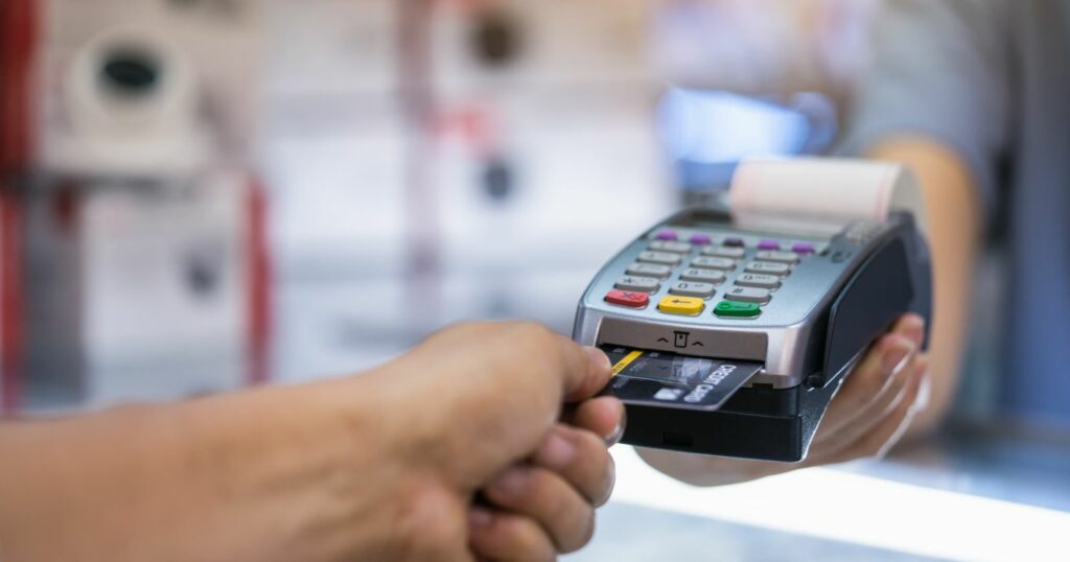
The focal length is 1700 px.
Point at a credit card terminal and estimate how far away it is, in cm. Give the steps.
Position in the image: (757, 306)
Endpoints: (625, 402), (917, 187)
Size in the image = sqrt((917 - 625)^2 + (402 - 187)^2) = 363 px
Actual size: about 12.1 cm
Depth = focal length * actual size / size in the image = 1700 * 12.1 / 363 = 56.7 cm
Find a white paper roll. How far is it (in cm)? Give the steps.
Position in the image: (820, 192)
Endpoints: (728, 195), (920, 192)
Size in the image = sqrt((920 - 728)^2 + (195 - 192)^2) = 192 px
Actual size: about 7.3 cm
Depth = focal length * actual size / size in the image = 1700 * 7.3 / 192 = 64.6 cm
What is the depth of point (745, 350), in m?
0.54
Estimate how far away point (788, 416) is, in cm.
53.0
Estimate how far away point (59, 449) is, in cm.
44.9
